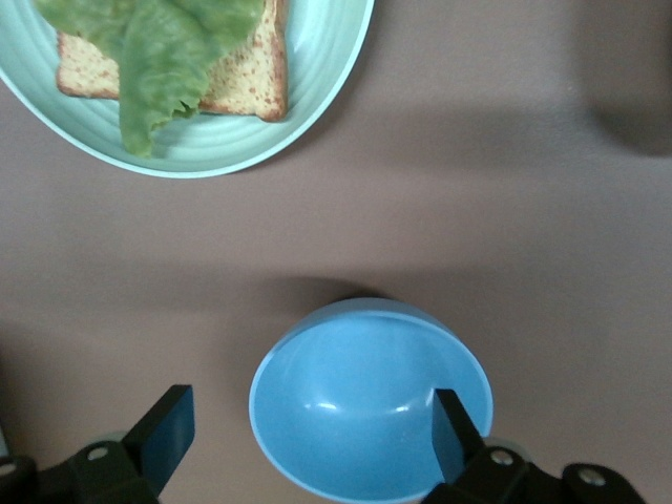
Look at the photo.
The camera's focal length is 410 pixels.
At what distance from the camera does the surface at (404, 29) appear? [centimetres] It's 20.9 centimeters away.
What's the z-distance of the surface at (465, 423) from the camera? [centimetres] Approximately 12.3 centimeters.
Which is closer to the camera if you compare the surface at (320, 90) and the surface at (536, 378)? The surface at (320, 90) is in front.
